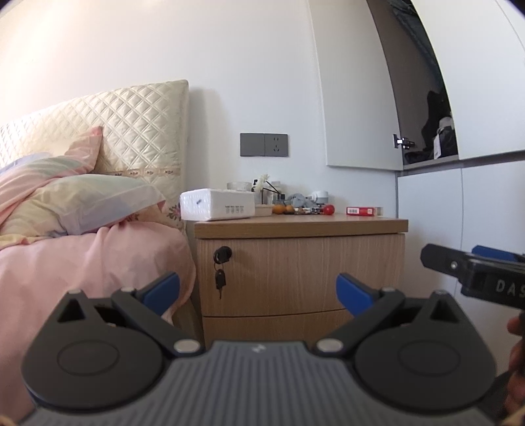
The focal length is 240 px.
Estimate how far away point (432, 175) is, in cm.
67.9
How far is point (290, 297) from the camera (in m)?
0.414
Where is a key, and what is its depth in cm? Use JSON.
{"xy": [220, 279], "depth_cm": 38.0}
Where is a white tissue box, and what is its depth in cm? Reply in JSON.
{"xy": [217, 204], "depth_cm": 43.8}
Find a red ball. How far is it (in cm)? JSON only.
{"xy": [329, 209], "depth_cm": 64.7}
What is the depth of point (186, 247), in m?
0.617
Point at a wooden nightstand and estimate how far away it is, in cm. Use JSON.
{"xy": [300, 272], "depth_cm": 41.3}
